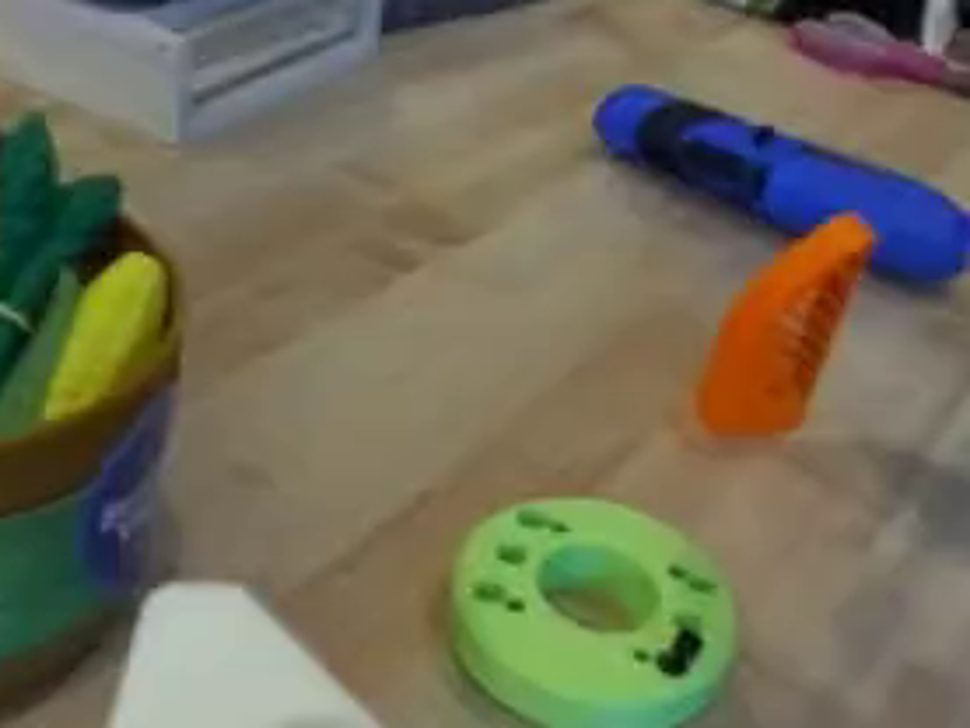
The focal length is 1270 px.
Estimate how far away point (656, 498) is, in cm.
46.1
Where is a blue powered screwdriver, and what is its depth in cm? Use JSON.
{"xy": [782, 173], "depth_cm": 62.5}
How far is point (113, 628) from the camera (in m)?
0.37
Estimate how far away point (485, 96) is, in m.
0.72
